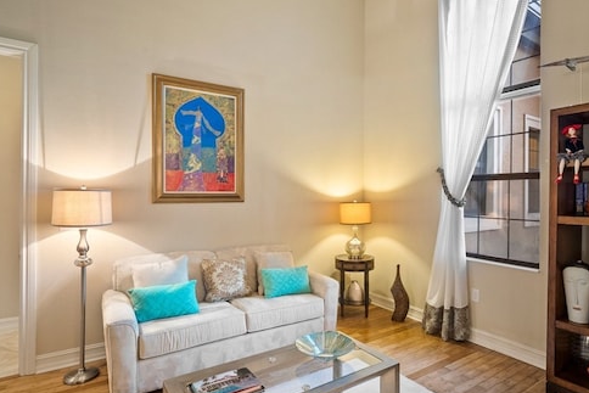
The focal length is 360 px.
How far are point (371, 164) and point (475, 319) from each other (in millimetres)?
2086

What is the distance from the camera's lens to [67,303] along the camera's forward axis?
9.84 feet

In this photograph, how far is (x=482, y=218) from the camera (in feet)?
10.9

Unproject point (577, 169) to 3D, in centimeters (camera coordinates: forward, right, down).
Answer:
(213, 180, -17)

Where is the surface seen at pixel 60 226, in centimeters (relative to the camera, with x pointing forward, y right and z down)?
(265, -165, 22)

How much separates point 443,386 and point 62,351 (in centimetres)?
296

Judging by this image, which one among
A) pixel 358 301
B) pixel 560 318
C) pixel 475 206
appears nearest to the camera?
pixel 560 318

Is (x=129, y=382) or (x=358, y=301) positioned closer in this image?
(x=129, y=382)

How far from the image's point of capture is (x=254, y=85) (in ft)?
12.4

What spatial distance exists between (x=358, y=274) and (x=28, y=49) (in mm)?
3823

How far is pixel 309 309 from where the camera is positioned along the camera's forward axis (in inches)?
122

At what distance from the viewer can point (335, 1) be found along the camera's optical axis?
429 cm

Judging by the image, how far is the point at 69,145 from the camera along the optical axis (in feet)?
9.80

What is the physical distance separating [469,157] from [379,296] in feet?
6.66

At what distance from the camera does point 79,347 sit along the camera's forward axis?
2.99 meters

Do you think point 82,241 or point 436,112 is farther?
point 436,112

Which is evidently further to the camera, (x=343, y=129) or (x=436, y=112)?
(x=343, y=129)

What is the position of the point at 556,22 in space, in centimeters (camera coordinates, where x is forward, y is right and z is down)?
(261, 202, -134)

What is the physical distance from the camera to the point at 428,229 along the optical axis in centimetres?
365

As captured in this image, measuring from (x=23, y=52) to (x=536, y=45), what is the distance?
13.4 ft

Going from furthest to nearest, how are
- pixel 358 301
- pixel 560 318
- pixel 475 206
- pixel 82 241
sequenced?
pixel 358 301 > pixel 475 206 > pixel 82 241 > pixel 560 318

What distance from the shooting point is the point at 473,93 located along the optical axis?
3124mm

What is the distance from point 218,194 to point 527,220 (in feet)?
9.32
